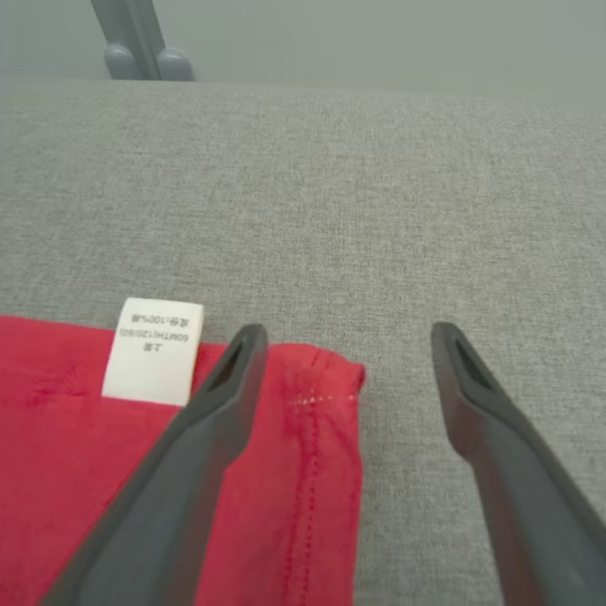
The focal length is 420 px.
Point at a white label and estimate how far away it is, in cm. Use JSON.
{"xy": [155, 350], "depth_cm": 13.1}
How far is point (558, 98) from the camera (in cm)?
53.4
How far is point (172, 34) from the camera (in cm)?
49.2
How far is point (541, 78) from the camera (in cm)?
51.6
